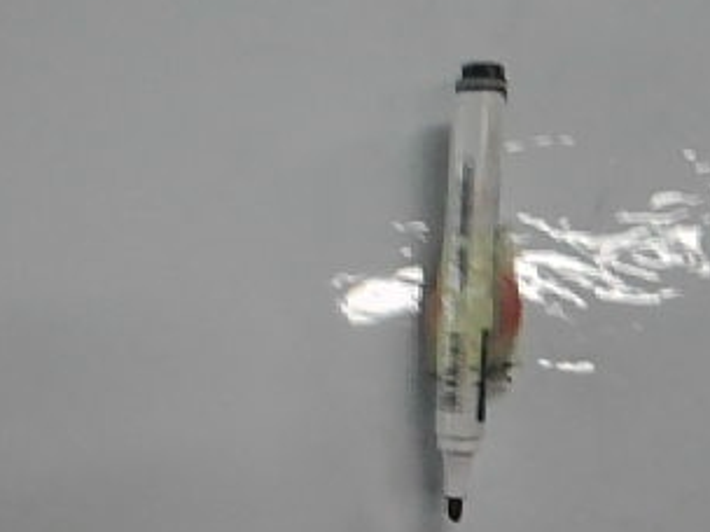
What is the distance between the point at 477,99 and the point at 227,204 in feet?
0.269

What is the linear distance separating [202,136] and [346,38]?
54mm

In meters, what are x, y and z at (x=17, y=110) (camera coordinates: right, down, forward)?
(-0.103, -0.047, 0.350)

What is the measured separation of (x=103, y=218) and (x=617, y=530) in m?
0.185

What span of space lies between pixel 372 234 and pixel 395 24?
6.6 cm

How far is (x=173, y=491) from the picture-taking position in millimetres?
347

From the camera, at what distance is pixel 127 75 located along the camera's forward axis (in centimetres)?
35.3

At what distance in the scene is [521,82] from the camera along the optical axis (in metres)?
0.363

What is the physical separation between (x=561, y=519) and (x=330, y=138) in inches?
5.42

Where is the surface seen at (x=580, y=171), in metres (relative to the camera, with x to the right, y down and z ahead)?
(0.070, -0.029, 0.362)

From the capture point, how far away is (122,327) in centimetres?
34.9

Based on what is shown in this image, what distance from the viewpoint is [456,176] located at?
338 millimetres

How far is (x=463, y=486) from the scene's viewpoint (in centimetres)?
34.0

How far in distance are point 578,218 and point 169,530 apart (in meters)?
0.159

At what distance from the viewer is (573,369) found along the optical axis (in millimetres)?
359

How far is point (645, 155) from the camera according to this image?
364 mm

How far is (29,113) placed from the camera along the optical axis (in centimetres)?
35.0

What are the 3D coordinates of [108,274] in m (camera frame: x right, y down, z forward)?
(-0.075, 0.002, 0.349)
